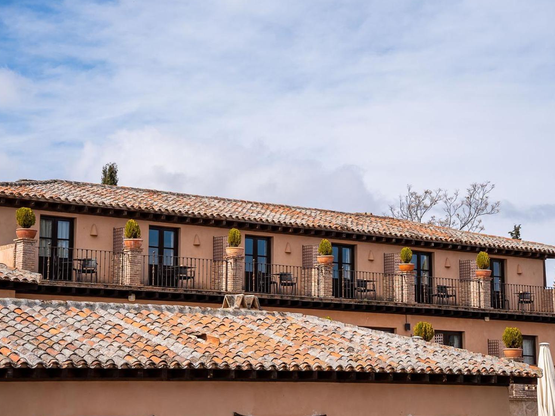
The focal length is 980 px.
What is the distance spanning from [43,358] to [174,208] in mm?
17413

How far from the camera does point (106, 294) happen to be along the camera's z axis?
3013 cm

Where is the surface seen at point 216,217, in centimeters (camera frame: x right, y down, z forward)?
(-207, 31, 3294)

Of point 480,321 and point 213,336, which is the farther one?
point 480,321

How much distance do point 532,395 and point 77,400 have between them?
1929 cm

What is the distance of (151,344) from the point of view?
56.6 feet

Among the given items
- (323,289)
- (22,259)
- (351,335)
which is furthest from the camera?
(323,289)

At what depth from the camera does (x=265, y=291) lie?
34193 millimetres

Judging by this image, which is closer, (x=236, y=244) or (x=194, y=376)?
(x=194, y=376)

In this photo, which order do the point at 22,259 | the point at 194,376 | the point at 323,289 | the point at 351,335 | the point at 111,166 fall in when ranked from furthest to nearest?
1. the point at 111,166
2. the point at 323,289
3. the point at 22,259
4. the point at 351,335
5. the point at 194,376

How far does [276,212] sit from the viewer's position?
3584 cm

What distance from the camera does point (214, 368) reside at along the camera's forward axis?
16431 millimetres

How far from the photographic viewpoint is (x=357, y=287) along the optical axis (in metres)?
35.8

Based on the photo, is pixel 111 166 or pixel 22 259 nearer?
pixel 22 259

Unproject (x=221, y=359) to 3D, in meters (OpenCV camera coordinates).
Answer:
(-0.97, 2.61, 16.79)

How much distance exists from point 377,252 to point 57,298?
1304 cm

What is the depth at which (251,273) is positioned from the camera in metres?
34.0

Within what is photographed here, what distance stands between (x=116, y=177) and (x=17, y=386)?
27.4 meters

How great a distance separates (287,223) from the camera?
1349 inches

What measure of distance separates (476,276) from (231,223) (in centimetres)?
1053

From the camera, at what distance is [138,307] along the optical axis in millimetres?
19834

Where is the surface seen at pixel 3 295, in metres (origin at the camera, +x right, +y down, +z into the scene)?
(-7.35, 2.36, 26.20)

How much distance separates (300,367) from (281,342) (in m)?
1.75
